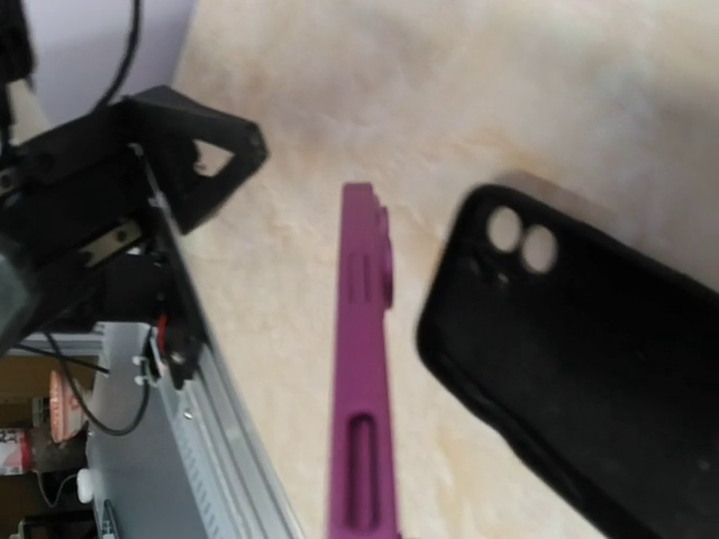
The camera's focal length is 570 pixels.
Work out how far point (655,420) is from the camera's viewpoint. Answer: Looks like 14.8cm.
For this image, determine the depth of point (689,303). Answer: The camera is 14.3cm from point (689,303).
What depth would a depth sensor at the camera report for point (581,62)? Answer: It's 17.9cm away.
27cm: is point (501,408) farther than that from the camera? Yes or no? Answer: no
How far back from the lens is point (273,417)? Answer: Looks like 34.1cm.
Give the 3D distance separating point (501,408) and point (581,62). Answer: That's roughly 12.2cm.
